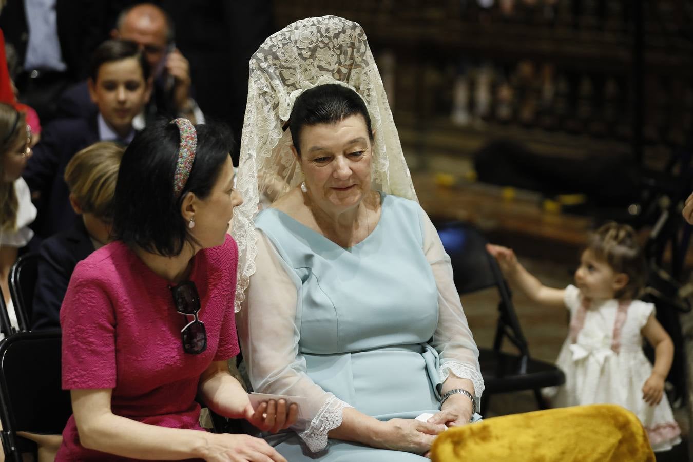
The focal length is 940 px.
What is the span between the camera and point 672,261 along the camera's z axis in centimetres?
468

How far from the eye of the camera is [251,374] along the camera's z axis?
2.71m

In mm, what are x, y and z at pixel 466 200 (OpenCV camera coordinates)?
(1053, -267, 8258)

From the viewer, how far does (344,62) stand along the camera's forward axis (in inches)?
116

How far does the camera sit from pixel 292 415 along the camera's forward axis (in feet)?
7.58

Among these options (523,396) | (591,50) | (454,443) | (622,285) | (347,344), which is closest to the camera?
(454,443)

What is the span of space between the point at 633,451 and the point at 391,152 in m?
1.17

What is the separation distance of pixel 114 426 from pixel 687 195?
3333 millimetres

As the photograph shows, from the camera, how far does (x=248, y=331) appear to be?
8.89 ft

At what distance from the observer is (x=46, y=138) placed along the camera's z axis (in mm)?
4188

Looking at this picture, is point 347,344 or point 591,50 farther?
point 591,50

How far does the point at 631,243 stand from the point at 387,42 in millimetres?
6196

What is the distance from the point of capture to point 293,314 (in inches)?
107

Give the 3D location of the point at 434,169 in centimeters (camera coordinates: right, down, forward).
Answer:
(87, -61, 934)

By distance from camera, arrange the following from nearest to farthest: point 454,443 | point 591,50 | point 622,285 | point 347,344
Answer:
point 454,443 → point 347,344 → point 622,285 → point 591,50

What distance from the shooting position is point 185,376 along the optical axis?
95.0 inches

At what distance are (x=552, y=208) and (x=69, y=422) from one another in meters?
5.90

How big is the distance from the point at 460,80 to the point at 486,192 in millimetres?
1437

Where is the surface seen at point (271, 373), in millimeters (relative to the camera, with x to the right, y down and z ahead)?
(-212, 401, 2658)

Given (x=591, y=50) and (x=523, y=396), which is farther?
(x=591, y=50)

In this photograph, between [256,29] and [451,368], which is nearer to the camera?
[451,368]

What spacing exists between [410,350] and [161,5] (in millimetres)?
3997

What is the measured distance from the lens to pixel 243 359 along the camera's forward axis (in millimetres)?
2809
